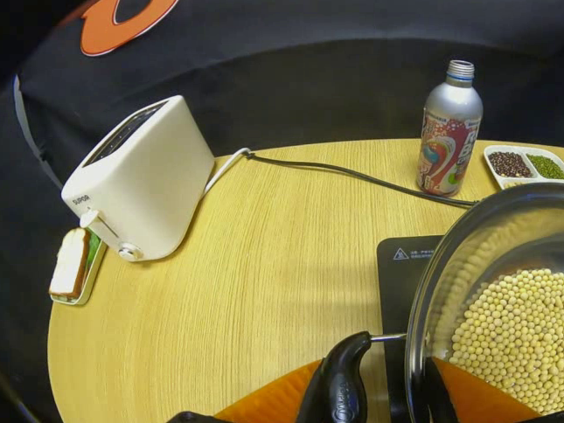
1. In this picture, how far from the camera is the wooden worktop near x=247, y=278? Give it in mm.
295 millimetres
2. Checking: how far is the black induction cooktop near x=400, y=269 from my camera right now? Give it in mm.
239 millimetres
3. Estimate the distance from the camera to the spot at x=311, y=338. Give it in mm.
224 millimetres
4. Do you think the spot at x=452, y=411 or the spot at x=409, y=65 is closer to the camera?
the spot at x=452, y=411
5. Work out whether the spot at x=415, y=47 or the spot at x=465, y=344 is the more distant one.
the spot at x=415, y=47
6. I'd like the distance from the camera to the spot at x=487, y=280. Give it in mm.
152 millimetres
